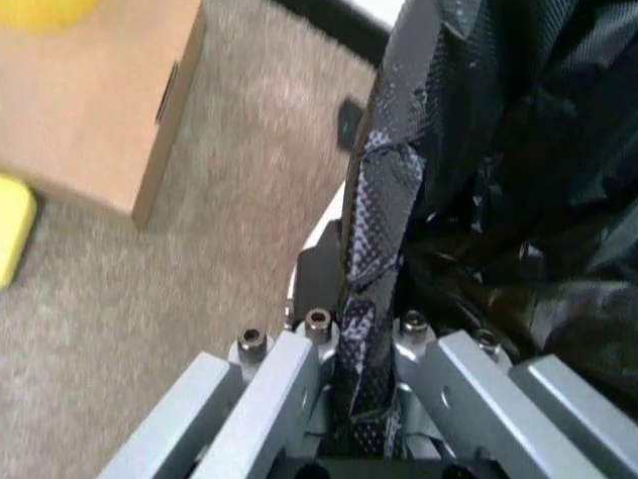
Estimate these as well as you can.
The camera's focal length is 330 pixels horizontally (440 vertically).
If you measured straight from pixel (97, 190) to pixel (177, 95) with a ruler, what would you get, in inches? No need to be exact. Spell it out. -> four inches
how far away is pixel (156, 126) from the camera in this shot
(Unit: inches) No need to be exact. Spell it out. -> eleven inches
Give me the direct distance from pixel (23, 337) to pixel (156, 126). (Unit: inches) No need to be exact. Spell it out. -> seven inches
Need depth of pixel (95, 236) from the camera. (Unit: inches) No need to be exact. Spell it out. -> twelve inches
